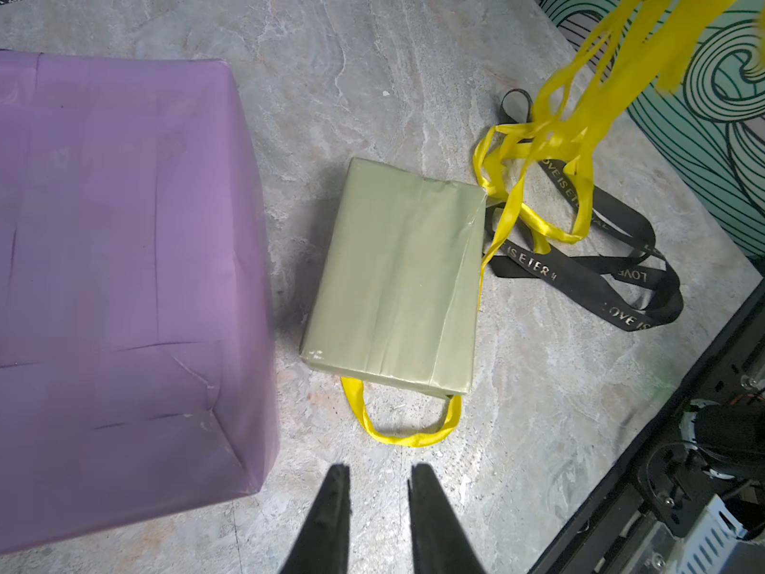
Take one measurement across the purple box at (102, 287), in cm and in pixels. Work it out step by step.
Real size ≈ 23.0 cm
Edge pixels: (102, 58), (102, 528)
Size in pixels = 528 - 58 = 470 px
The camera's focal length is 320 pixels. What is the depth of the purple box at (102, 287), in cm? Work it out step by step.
Depth = focal length × real size / size in pixels = 320 × 23.0 / 470 = 15.7 cm
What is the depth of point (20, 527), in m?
0.129
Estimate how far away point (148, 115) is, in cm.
18.4
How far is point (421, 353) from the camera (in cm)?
25.4
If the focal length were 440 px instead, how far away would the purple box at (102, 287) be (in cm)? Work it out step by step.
Depth = focal length × real size / size in pixels = 440 × 23.0 / 470 = 21.5 cm
